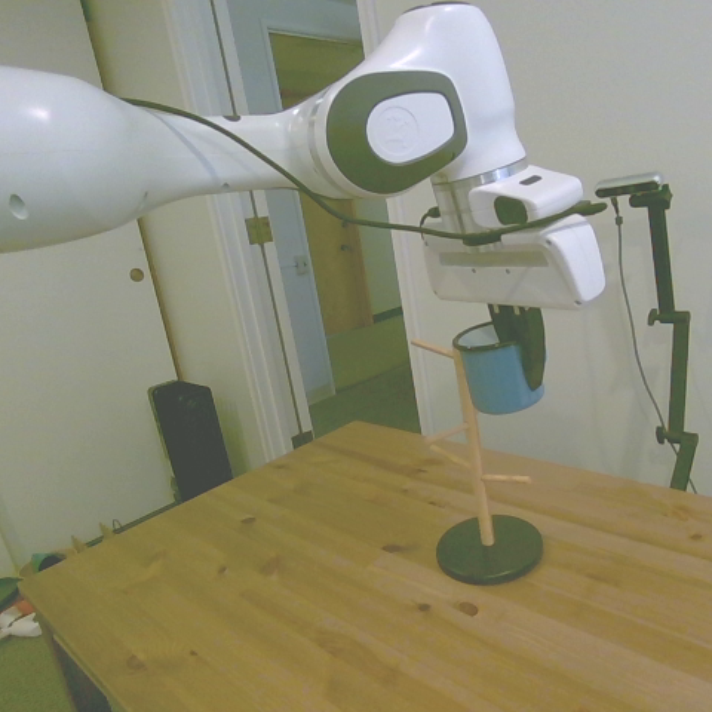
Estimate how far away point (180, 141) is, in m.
0.46
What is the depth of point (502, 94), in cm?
46.7
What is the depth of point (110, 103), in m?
0.38
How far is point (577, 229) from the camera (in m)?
0.47
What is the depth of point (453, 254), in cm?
57.4
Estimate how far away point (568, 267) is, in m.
0.47
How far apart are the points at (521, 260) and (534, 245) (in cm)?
2.2
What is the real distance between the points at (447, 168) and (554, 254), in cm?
11.3
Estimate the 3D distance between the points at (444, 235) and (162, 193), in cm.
24.7
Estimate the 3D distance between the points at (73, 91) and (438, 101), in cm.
23.5
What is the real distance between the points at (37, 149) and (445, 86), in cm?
26.6
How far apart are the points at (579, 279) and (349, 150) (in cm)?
20.3
